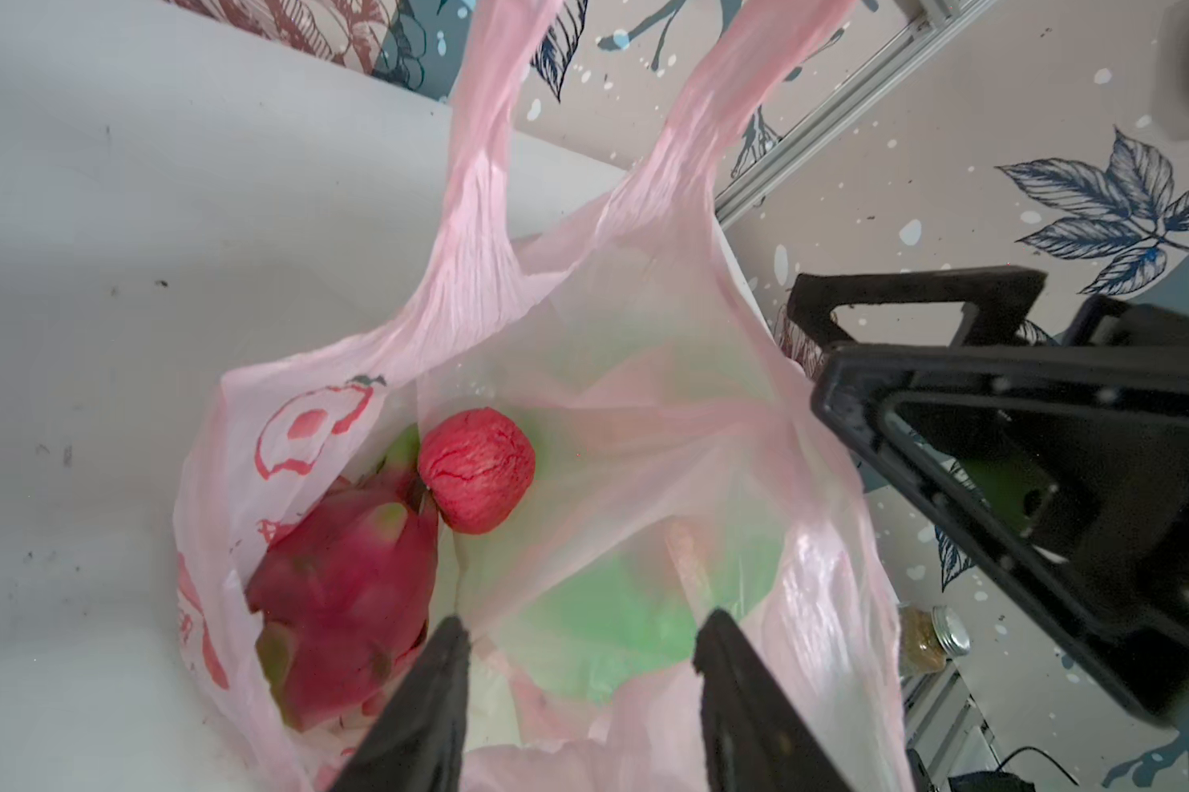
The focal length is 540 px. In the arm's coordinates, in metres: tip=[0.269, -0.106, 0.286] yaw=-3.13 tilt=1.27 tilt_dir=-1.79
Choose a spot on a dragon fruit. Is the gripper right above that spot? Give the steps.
Dragon fruit: at (343, 581)
Going straight down, the gripper lands at: (233, 773)
Error right in the picture: about 0.006 m
Error up in the picture: about 0.060 m
Picture right, in the arm's axes = (cos(yaw), sin(yaw)) = (cos(-3.13), sin(-3.13)) = (-1.000, -0.012)
Picture up, in the arm's axes = (-sin(yaw), cos(yaw)) = (0.012, -1.000)
Move = error right * picture right + error up * picture up = 0.006 * (-1.000, -0.012) + 0.060 * (0.012, -1.000) = (-0.005, -0.060) m
New position = tip + move = (0.269, -0.106) + (-0.005, -0.060) = (0.264, -0.166) m
Distance to move = sqrt((-0.005)^2 + (-0.060)^2) = 0.060 m
Lined up (within 0.02 m)? 0.060 >= 0.02, so no
